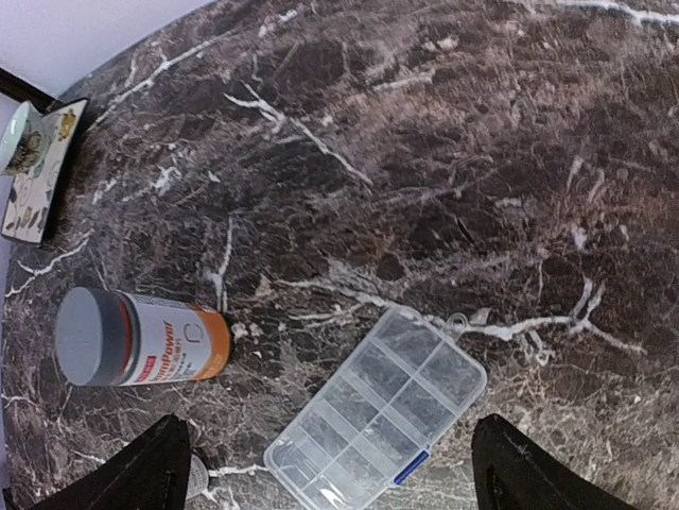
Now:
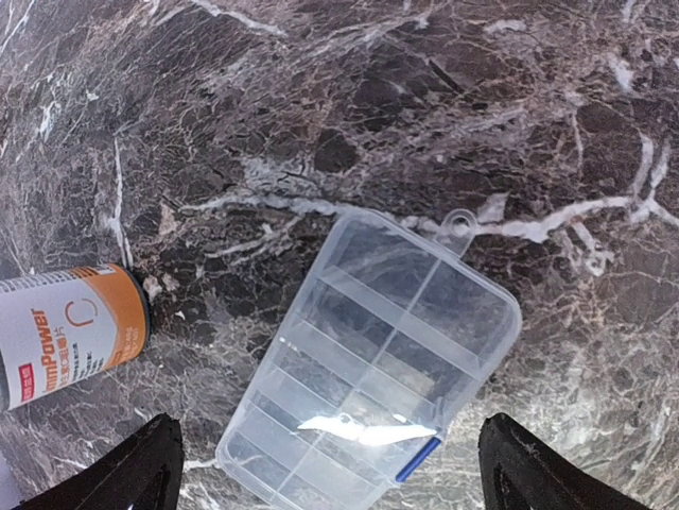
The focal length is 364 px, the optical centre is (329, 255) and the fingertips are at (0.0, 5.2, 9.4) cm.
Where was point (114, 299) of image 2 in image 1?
[213, 331]
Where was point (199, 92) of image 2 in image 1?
[305, 205]
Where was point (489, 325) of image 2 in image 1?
[468, 388]
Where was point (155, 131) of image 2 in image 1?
[266, 222]
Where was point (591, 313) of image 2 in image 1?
[536, 389]
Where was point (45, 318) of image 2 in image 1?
[171, 329]
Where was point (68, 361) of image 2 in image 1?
[176, 364]
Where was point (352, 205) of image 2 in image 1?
[395, 303]
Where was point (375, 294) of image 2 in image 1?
[400, 359]
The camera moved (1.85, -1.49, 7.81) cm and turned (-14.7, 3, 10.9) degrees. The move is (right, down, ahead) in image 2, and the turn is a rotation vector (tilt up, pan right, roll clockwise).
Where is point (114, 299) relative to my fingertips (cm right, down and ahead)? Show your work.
Same point in image 1: (213, 331)
Lens distortion: too large to triangulate
Estimated depth ~ 14.8 cm
Right of the camera ~ -10.0 cm
Down from the camera ~ 2.0 cm
Offset = (right, down, depth) - fingertips = (-10.0, 2.0, 14.8) - (0.0, 5.2, 9.4) = (-10.0, -3.2, 5.4) cm
Would closing now pinch that exact spot? no
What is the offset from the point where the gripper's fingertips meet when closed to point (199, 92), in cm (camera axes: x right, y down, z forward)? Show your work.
Same point in image 1: (305, 205)
Lens distortion: too large to triangulate
Estimated depth ~ 14.5 cm
Right of the camera ~ -5.8 cm
Down from the camera ~ -7.3 cm
Offset = (right, down, depth) - fingertips = (-5.8, -7.3, 14.5) - (0.0, 5.2, 9.4) = (-5.8, -12.5, 5.1) cm
Would closing now pinch that exact spot? no
